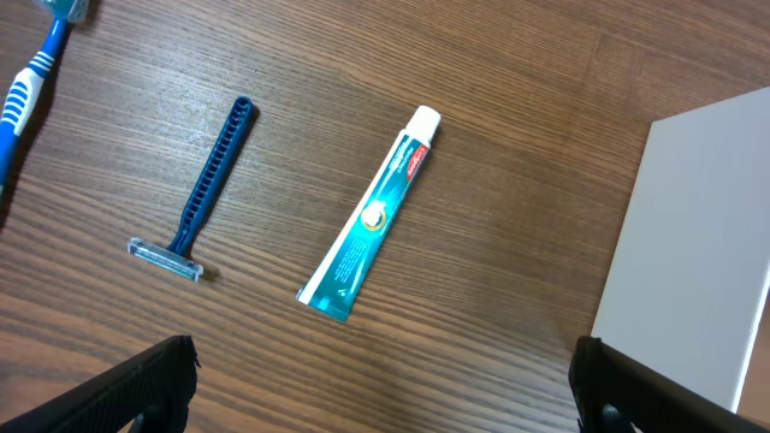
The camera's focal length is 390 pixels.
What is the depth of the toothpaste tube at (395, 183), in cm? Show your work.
Actual size ≈ 14.3 cm
Edges: (320, 309), (438, 113)
Apparent size = √((438 - 320)² + (309 - 113)²) = 229 px
Distance from the camera = focal length · actual size / apparent size = 390 · 14.3 / 229 = 24.4 cm
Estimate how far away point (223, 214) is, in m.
0.244
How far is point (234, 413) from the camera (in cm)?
24.4
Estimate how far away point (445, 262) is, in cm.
26.1
